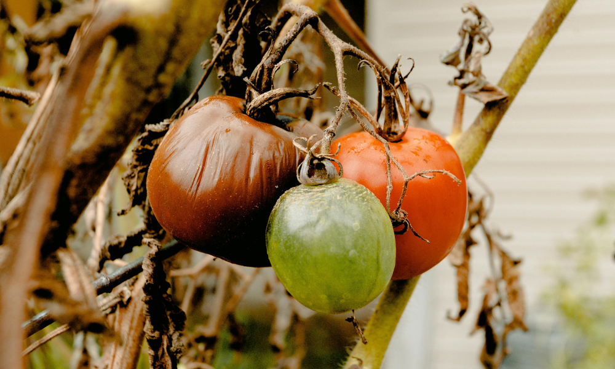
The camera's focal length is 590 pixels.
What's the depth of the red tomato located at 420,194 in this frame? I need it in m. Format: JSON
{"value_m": 0.266}
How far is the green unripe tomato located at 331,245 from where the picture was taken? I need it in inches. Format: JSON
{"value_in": 8.2}
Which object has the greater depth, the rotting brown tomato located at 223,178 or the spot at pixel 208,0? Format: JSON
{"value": "rotting brown tomato located at 223,178"}
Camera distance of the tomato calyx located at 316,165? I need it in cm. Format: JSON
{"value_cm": 22.6}
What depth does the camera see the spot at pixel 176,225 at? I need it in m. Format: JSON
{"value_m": 0.244}
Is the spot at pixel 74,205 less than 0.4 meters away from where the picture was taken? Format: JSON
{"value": true}
